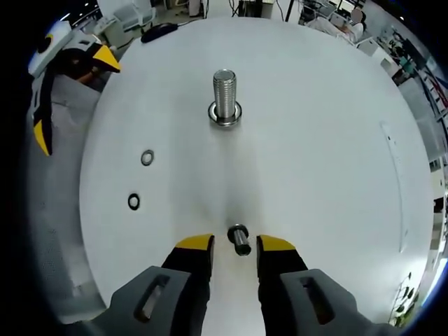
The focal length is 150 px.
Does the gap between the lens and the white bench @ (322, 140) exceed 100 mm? Yes
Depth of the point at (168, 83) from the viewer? About 183 mm.
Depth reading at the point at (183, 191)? It's 144 mm away.
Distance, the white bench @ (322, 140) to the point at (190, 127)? That's roughly 163 mm.
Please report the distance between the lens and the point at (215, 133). Maybe 160 mm.
